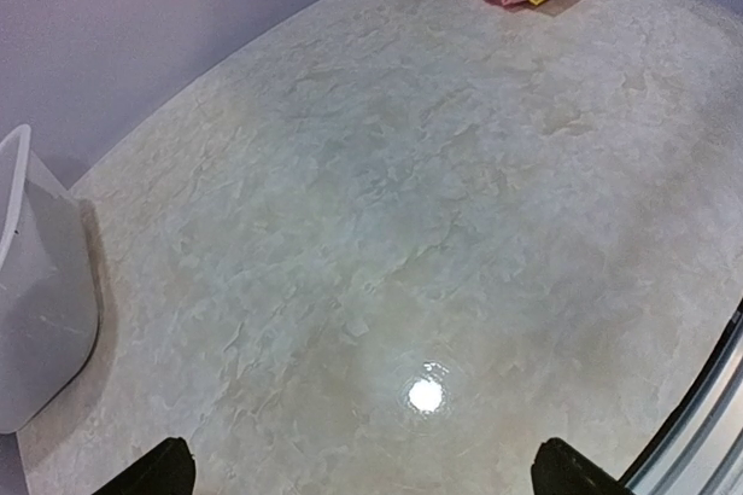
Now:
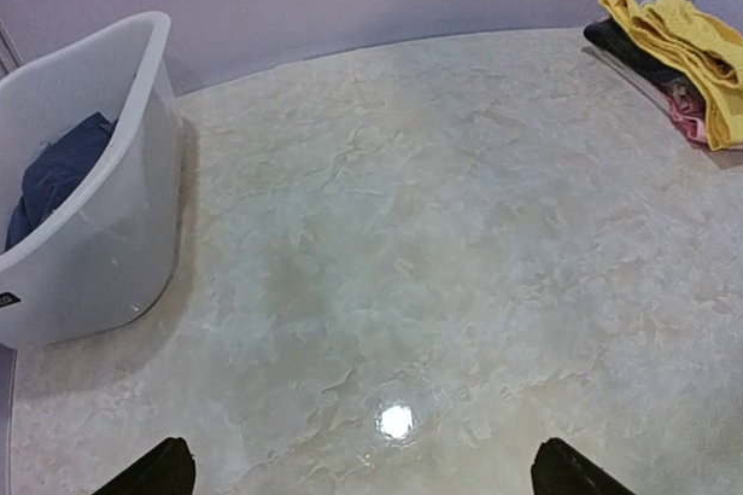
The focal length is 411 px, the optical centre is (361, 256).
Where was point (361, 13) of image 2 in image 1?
[187, 48]
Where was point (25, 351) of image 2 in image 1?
[22, 431]
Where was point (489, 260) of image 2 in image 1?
[327, 189]
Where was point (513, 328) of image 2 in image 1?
[362, 233]
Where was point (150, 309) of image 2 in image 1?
[94, 351]
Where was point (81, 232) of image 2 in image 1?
[6, 300]
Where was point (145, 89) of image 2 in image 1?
[20, 184]
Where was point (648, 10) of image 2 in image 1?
out of view
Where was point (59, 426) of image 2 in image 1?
[60, 474]
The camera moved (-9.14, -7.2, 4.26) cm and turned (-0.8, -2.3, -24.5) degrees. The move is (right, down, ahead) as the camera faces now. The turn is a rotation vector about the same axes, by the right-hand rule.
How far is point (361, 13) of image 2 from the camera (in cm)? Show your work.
Same point in image 1: (187, 48)
Lens distortion: too large to triangulate
Depth by eye ≈ 51.4 cm
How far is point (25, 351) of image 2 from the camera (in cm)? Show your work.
Same point in image 1: (22, 431)
Lens distortion: too large to triangulate
Depth by eye ≈ 30.0 cm
